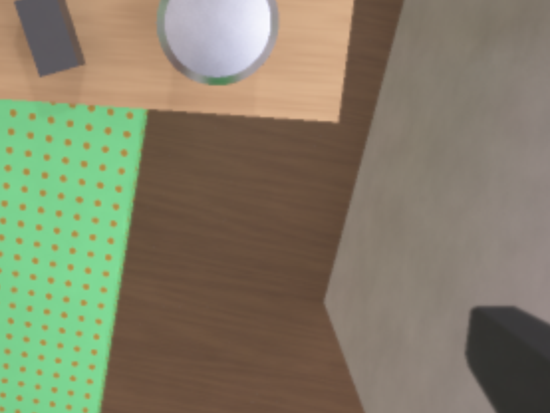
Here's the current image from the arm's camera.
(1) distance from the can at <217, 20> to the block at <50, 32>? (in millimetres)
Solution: ~154 mm
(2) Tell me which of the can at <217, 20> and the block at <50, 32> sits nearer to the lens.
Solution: the can
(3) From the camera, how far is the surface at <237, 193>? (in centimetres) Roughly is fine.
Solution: ~113 cm
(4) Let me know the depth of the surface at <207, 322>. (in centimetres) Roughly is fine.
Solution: ~121 cm
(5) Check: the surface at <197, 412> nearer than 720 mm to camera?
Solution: no
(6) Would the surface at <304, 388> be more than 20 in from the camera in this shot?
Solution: yes
